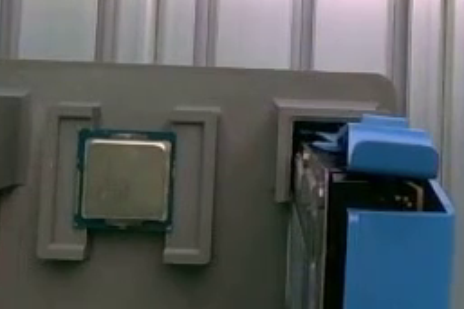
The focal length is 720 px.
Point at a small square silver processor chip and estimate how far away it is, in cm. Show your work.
Pixel: (127, 168)
Opposite edges: (123, 227), (128, 135)
Span in the image = sqrt((128 - 123)**2 + (227 - 135)**2) = 92 px
Actual span ~ 3.4 cm
Depth = focal length * actual span / span in the image = 720 * 3.4 / 92 = 26.6 cm
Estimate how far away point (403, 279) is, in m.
0.131
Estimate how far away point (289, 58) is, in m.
0.288
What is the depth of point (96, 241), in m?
0.270
